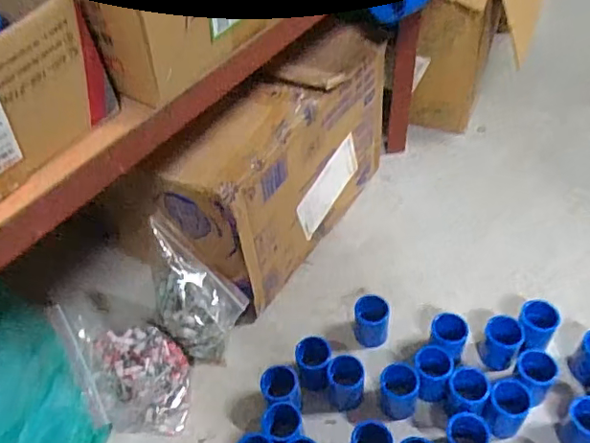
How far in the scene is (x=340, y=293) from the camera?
2.250 ft

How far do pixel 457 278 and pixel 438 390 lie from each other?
163mm

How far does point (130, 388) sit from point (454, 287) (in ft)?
1.289

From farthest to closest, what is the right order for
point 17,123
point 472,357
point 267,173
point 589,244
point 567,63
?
point 567,63
point 589,244
point 472,357
point 267,173
point 17,123

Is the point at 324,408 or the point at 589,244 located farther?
the point at 589,244

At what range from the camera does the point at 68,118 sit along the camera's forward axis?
1.254ft

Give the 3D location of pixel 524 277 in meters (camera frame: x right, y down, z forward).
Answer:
(0.283, 0.069, 0.674)

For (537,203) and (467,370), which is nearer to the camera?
(467,370)

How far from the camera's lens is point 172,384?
0.582 m

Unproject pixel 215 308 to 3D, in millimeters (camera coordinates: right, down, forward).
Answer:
(-83, 91, 575)

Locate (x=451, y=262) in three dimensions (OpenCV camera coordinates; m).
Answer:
(0.202, 0.052, 0.705)

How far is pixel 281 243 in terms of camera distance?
63.6 centimetres

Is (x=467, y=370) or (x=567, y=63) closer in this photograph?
(x=467, y=370)

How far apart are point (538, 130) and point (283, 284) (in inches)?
18.63

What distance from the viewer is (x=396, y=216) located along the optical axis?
2.497ft

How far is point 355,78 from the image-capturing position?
62.6 cm

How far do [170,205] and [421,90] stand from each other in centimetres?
41.6

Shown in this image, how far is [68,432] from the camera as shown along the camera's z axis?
0.562m

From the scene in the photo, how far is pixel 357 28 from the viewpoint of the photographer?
0.622m

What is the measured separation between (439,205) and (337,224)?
149 millimetres

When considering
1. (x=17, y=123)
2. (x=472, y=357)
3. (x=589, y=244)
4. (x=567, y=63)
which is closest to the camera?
(x=17, y=123)

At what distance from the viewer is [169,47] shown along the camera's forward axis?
0.381m

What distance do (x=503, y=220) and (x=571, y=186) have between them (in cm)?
11.9
